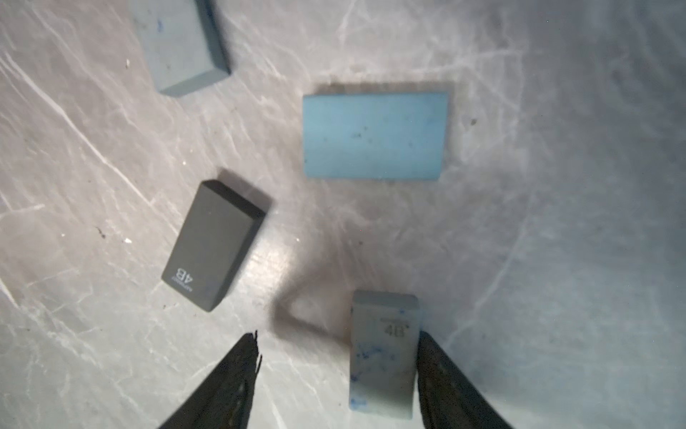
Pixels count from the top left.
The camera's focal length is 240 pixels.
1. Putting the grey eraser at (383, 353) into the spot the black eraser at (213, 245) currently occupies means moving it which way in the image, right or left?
Left.
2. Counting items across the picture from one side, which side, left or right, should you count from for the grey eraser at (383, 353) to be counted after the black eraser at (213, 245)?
Left.
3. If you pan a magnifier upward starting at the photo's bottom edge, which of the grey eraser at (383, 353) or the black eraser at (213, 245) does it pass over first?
The grey eraser.
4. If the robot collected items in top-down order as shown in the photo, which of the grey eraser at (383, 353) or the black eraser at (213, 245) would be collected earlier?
The black eraser.
